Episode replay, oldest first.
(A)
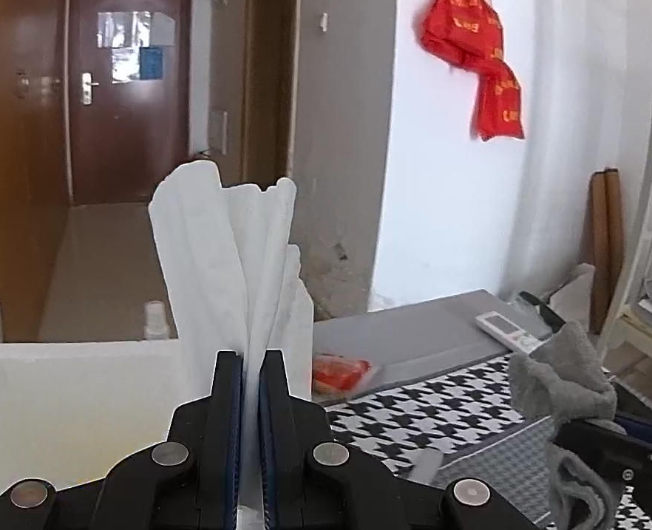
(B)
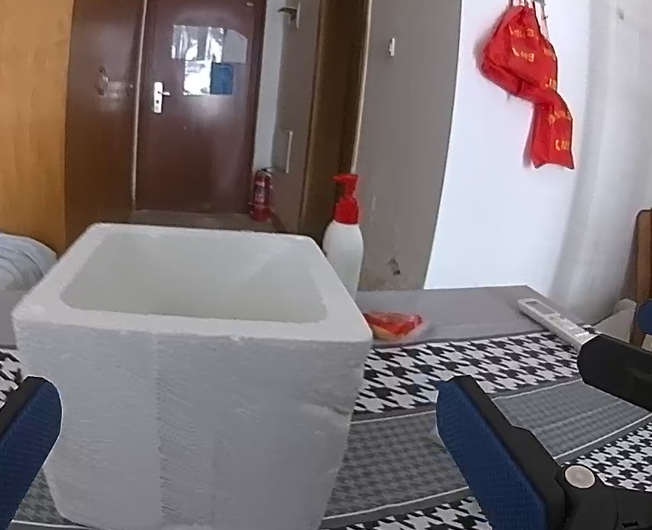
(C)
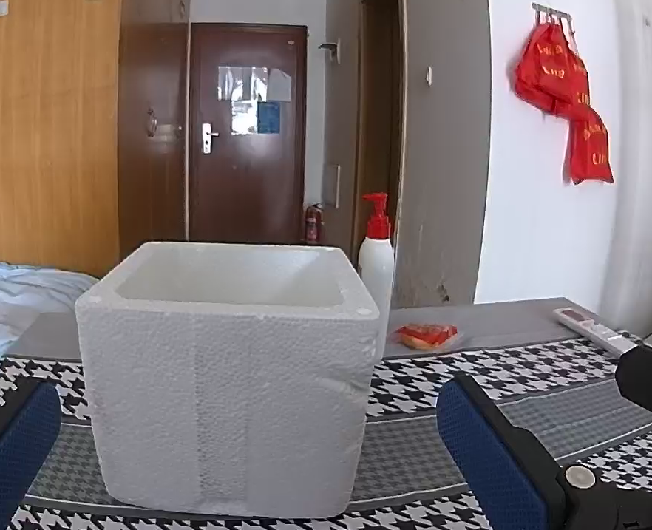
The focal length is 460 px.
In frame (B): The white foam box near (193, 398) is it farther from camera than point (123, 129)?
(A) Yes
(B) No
(B) No
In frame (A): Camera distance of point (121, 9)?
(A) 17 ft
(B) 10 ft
(B) 10 ft
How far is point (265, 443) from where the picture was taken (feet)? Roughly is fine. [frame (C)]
1 ft
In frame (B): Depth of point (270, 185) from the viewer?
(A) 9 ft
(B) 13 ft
(B) 13 ft
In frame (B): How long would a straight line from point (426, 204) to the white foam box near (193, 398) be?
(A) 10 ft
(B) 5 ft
(B) 5 ft
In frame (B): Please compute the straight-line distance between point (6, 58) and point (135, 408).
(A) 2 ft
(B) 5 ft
(B) 5 ft
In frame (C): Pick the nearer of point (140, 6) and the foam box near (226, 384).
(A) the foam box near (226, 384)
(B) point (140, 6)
(A) the foam box near (226, 384)
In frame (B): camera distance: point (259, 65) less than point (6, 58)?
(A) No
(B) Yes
(A) No
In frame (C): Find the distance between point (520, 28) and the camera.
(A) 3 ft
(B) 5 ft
(B) 5 ft
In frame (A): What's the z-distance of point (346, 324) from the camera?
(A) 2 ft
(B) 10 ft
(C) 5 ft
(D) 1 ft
(A) 2 ft
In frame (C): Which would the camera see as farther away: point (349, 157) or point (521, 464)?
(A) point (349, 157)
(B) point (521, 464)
(A) point (349, 157)
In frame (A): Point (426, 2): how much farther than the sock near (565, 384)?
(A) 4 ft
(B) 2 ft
(A) 4 ft
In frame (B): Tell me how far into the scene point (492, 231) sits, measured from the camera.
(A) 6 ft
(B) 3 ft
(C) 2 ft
(A) 6 ft
